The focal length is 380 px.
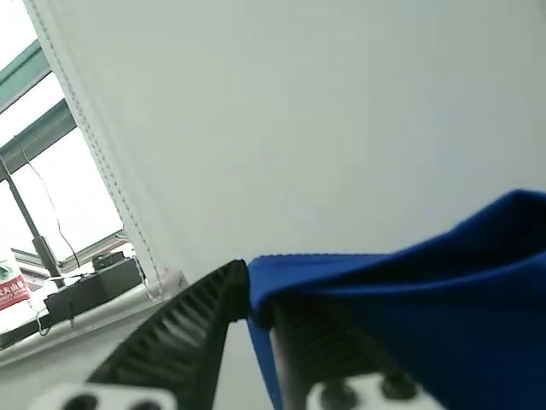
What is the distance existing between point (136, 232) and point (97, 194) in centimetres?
33.5

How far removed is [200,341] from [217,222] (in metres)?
0.52

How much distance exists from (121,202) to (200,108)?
21.1 centimetres

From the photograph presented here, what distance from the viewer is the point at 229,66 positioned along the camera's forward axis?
1.871 feet

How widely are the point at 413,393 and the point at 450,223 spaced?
47.6cm

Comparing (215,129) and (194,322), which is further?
(215,129)

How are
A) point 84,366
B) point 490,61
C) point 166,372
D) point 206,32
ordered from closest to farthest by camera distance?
point 166,372 → point 490,61 → point 206,32 → point 84,366

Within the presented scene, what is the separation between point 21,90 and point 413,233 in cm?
88.2

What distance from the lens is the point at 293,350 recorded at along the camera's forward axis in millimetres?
91

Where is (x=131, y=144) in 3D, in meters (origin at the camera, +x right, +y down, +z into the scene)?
(-0.228, -0.102, 0.636)

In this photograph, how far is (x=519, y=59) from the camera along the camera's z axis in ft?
1.51

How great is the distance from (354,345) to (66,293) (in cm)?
70.2

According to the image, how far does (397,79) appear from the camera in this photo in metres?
0.50

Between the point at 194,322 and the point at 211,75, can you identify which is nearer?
the point at 194,322

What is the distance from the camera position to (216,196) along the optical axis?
23.63 inches

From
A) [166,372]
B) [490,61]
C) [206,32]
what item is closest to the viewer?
[166,372]

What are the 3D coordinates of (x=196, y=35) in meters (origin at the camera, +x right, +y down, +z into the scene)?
(-0.110, -0.255, 0.578)

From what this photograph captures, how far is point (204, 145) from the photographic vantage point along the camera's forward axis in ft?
1.96

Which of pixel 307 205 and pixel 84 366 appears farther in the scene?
pixel 84 366

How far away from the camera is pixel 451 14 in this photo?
0.47 m

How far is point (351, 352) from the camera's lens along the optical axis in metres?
0.09

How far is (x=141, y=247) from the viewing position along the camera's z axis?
2.117 feet

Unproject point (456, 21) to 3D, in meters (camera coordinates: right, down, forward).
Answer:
(0.227, -0.225, 0.472)
